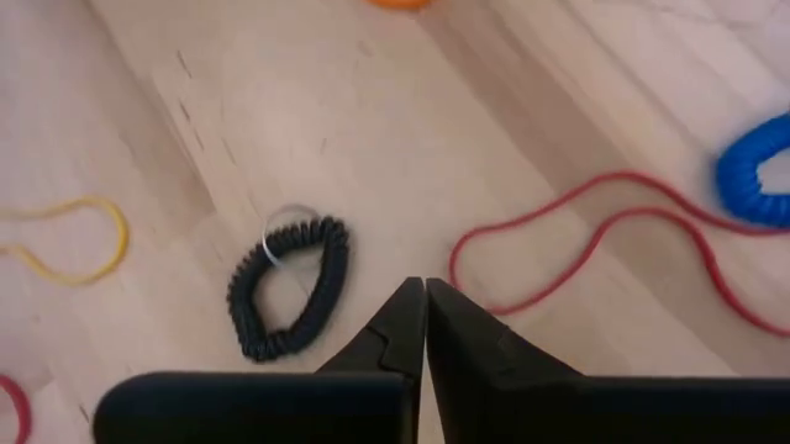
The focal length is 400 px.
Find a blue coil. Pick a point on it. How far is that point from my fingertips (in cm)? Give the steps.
Where the fingertips would meet: pixel (430, 293), depth ≈ 10.9 cm
Blue coil: pixel (753, 205), depth ≈ 13.1 cm
Forward = object depth − fingertip depth = 13.1 − 10.9 = 2.2 cm
Right of the fingertips ≈ 10.9 cm
Down from the fingertips ≈ -2.5 cm
Straight-line distance = √(forward² + right² + down²) = √(2.2² + 10.9² + (-2.5)²) = 11.4 cm
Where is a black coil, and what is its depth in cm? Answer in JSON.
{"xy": [264, 344], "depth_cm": 14.2}
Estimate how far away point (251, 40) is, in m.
0.172
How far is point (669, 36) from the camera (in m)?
0.149
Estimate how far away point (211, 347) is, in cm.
15.4
